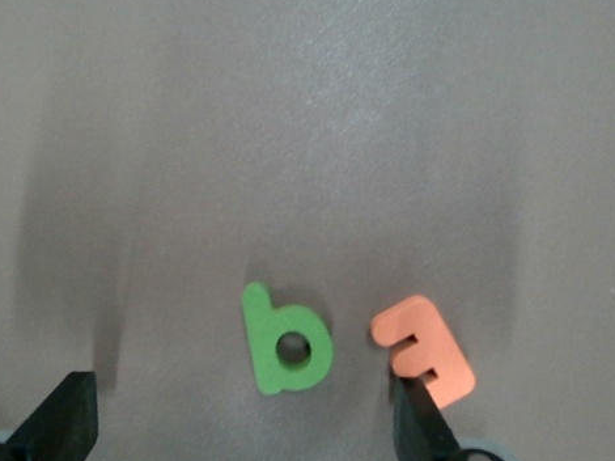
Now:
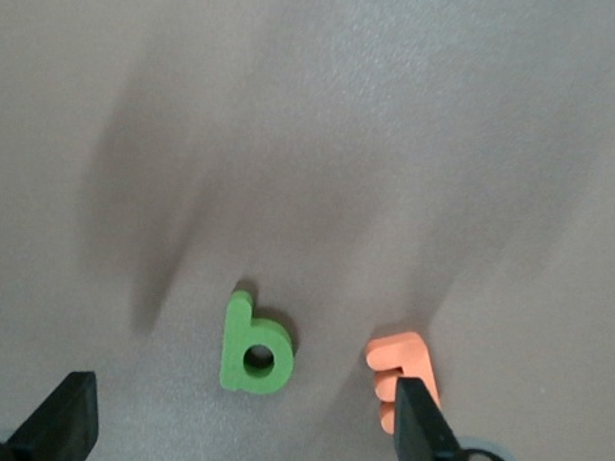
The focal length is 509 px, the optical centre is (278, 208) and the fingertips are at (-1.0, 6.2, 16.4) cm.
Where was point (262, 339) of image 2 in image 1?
[290, 325]
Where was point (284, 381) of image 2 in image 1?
[327, 366]
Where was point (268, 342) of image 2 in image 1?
[298, 326]
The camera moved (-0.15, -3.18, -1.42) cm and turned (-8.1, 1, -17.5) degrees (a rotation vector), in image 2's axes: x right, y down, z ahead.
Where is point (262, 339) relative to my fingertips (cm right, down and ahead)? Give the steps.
Match in image 1: (290, 325)
Lens distortion: small
Without the rotation = (290, 325) rotated by (8.1, -1, 17.5) degrees = (257, 249)
Parallax in y = 249 - 339 = -90 px
Pixels from centre = 249 - 208 = 41 px
Depth = (focal length × move down - pixels from centre × move ahead) / parallax = (509 × (-3.18) - 41 × (-1.42)) / (-90) = (-1618.62 - (-58.22)) / (-90) = -1560.4 / (-90) = 17.3 cm
Right of the camera = (x - centre x) × depth / focal length = (262 - 278) × 17.3 / 509 = -0.5 cm
Down from the camera = (y - centre y) × depth / focal length = (339 - 208) × 17.3 / 509 = 4.5 cm
From the fingertips = (right, down, depth) - fingertips = (-0.5, 4.5, 17.3) - (-1.0, 6.2, 16.4) = (0.5, -1.7, 0.9) cm
Between the fingers? maybe
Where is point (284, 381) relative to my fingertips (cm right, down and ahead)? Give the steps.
Match in image 1: (327, 366)
Lens distortion: small
Without the rotation = (327, 366) rotated by (8.1, -1, 17.5) degrees = (279, 297)
Parallax in y = 297 - 381 = -84 px
Pixels from centre = 297 - 208 = 89 px
Depth = (focal length × move down - pixels from centre × move ahead) / parallax = (509 × (-3.18) - 89 × (-1.42)) / (-84) = (-1618.62 - (-126.38)) / (-84) = -1492.24 / (-84) = 17.8 cm
Right of the camera = (x - centre x) × depth / focal length = (284 - 278) × 17.8 / 509 = 0.2 cm
Down from the camera = (y - centre y) × depth / focal length = (381 - 208) × 17.8 / 509 = 6.0 cm
From the fingertips = (right, down, depth) - fingertips = (0.2, 6.0, 17.8) - (-1.0, 6.2, 16.4) = (1.2, -0.2, 1.4) cm
Between the fingers? maybe
